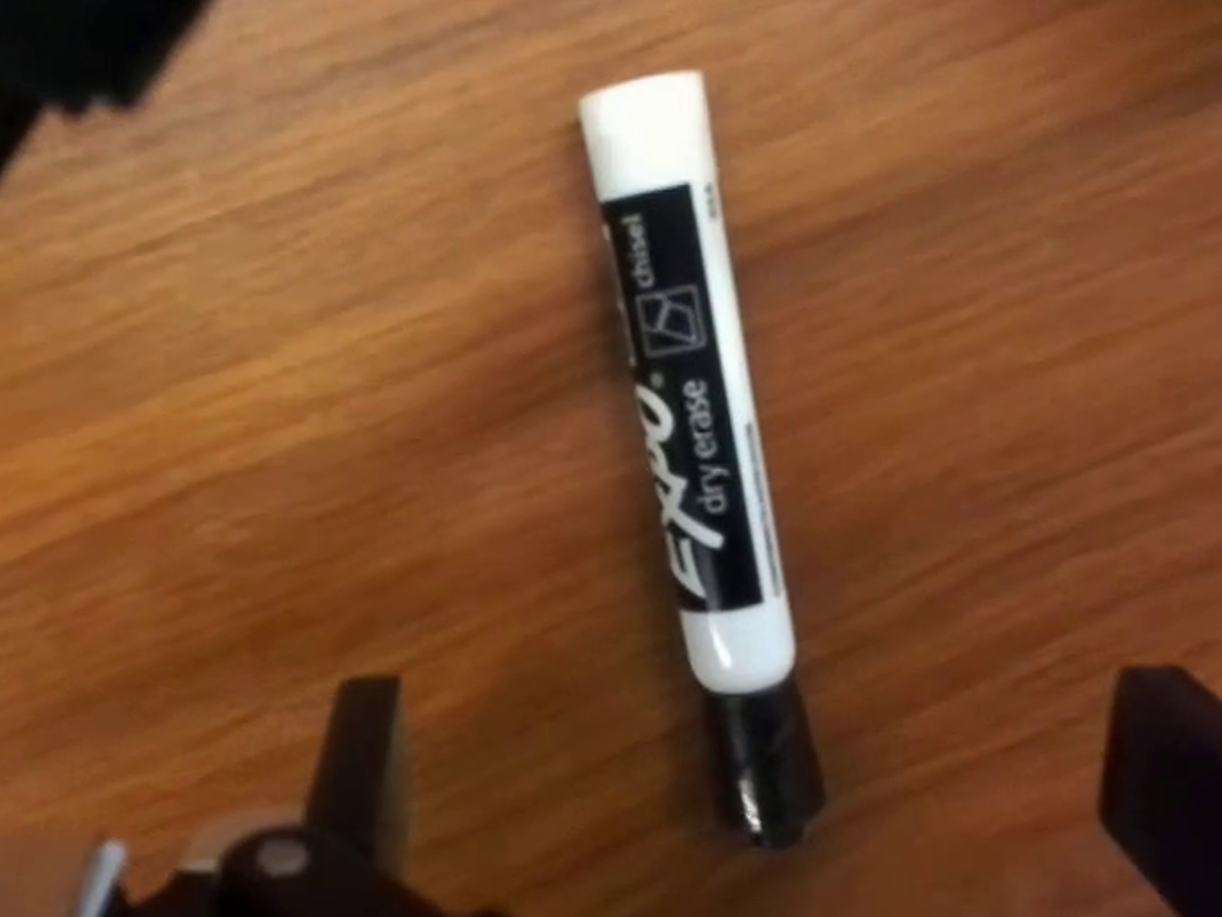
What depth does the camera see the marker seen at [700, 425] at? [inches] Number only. 7.6
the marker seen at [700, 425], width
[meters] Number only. 0.017
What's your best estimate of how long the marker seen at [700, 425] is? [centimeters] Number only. 11.9
